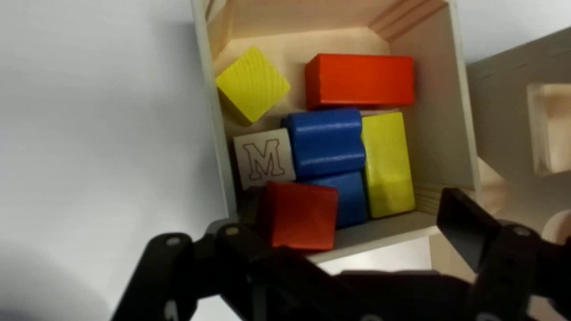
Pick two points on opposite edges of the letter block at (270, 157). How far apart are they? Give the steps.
Real span ≈ 3.1 cm
Edge pixels: (236, 164), (291, 154)
Apparent span = √((291 - 236)² + (164 - 154)²) = 56 px
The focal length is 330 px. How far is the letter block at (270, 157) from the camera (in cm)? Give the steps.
Distance = focal length × real span / apparent span = 330 × 3.1 / 56 = 18.3 cm
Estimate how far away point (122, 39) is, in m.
0.190
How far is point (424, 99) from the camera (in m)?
0.198
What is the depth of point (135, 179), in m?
0.192
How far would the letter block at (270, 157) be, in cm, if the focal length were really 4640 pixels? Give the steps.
Distance = focal length × real span / apparent span = 4640 × 3.1 / 56 = 256.9 cm
